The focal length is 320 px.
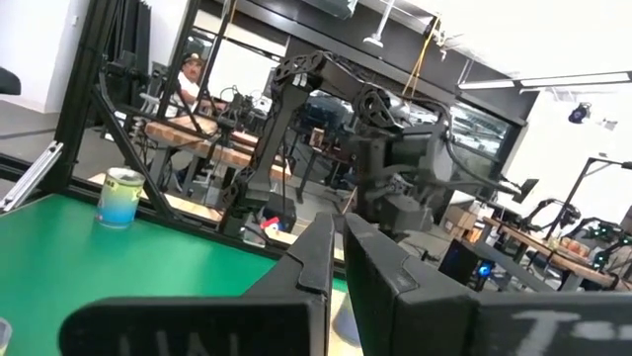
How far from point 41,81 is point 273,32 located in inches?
109.01

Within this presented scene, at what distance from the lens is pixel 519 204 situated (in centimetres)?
399.5

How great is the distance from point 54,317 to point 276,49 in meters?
4.561

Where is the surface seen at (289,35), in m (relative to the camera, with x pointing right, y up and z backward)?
(-0.373, 1.953, -4.464)

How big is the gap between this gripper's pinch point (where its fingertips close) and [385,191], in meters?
0.366

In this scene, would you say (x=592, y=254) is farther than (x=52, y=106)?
No

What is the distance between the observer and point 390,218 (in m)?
0.452

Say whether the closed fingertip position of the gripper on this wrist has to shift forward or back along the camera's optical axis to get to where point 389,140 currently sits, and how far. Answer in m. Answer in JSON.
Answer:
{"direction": "forward", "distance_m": 0.349}

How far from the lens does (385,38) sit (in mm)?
4423

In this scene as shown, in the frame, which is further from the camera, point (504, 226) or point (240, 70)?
point (240, 70)

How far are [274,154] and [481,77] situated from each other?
188.13 inches

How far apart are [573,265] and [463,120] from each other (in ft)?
8.350

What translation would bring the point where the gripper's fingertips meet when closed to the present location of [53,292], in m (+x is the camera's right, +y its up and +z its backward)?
(-0.350, -0.133, -0.301)

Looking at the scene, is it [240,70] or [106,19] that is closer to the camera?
[106,19]

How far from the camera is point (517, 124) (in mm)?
4688

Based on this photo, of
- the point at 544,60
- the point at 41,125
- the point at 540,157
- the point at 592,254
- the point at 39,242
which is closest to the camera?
the point at 39,242

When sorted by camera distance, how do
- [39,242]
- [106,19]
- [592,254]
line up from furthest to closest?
[592,254]
[106,19]
[39,242]

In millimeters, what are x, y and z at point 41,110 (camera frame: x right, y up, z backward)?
(-3040, 717, -3512)

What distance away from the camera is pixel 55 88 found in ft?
11.678

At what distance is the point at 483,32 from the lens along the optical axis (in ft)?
12.648

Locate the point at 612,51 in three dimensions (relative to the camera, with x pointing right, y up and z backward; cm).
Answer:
(283.8, 117.9, -304.7)

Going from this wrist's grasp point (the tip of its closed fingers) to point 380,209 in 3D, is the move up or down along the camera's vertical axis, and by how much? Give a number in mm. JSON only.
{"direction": "down", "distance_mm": 31}

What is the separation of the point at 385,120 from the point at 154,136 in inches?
58.84

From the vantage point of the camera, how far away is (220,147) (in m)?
1.685

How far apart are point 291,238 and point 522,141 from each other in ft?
16.223

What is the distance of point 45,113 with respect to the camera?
11.783 ft

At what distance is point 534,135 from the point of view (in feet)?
14.999
